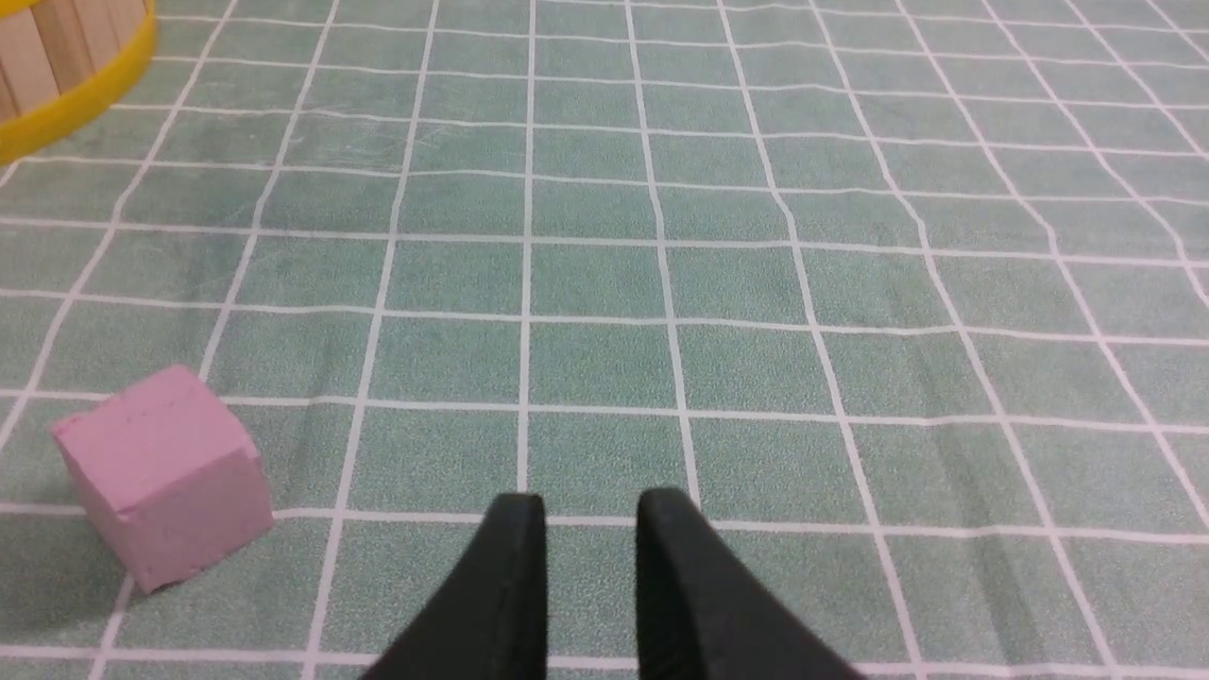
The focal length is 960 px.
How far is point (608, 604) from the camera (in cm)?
25.0
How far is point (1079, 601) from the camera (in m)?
0.256
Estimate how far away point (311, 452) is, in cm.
28.2
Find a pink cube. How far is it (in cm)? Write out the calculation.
Position in the image: (163, 473)
Edges: (125, 389), (214, 563)
Size in the image = √((214 - 125)² + (563 - 389)²) = 195 px
Physical size ≈ 5.0 cm
Depth = focal length × physical size / size in the image = 960 × 5.0 / 195 = 24.6 cm
